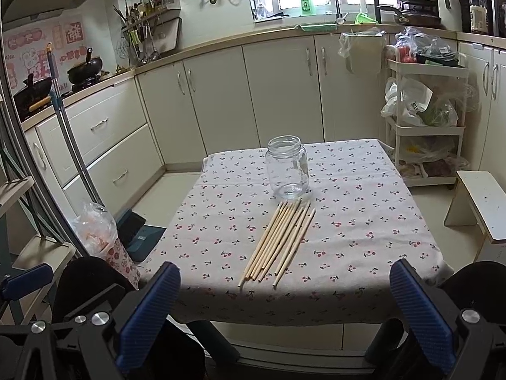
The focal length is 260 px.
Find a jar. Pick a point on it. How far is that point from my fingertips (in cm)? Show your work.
Where the fingertips would meet: at (286, 263), depth ≈ 12.9 cm
Jar: at (286, 160), depth ≈ 49.5 cm
Ahead = object depth - fingertip depth = 49.5 - 12.9 = 36.6 cm
Right of the fingertips ≈ 0.2 cm
Down from the fingertips ≈ -9.8 cm
Distance = sqrt(ahead^2 + right^2 + down^2) = sqrt(36.6^2 + 0.2^2 + (-9.8)^2) = 37.9 cm
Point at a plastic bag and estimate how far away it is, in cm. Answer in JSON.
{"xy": [94, 226], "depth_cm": 73.6}
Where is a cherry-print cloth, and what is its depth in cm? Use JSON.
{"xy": [367, 225], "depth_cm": 44.0}
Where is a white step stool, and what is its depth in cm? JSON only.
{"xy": [481, 202], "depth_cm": 66.4}
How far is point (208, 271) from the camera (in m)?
0.395
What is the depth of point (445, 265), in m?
0.333
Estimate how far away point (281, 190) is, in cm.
53.5
